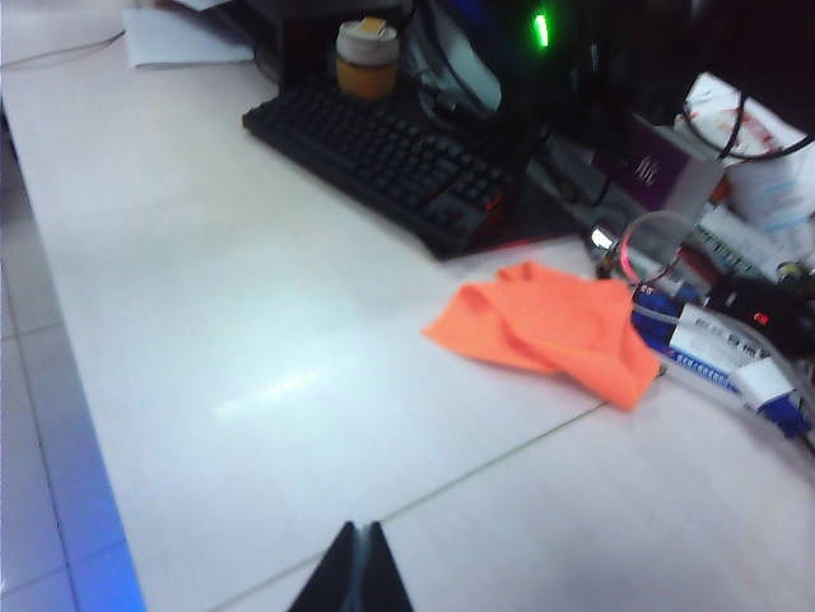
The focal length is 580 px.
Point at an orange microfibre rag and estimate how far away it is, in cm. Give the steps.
Position in the image: (541, 319)
Endpoints: (459, 290), (655, 356)
Apparent size = sqrt((655 - 459)^2 + (356 - 290)^2) = 207 px
True size ≈ 20.6 cm
Distance = focal length * true size / apparent size = 580 * 20.6 / 207 = 57.7 cm
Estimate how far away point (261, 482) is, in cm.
45.4
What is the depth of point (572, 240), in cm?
73.9
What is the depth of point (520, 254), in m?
0.702
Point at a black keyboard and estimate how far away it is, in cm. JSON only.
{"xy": [411, 172], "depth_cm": 70.7}
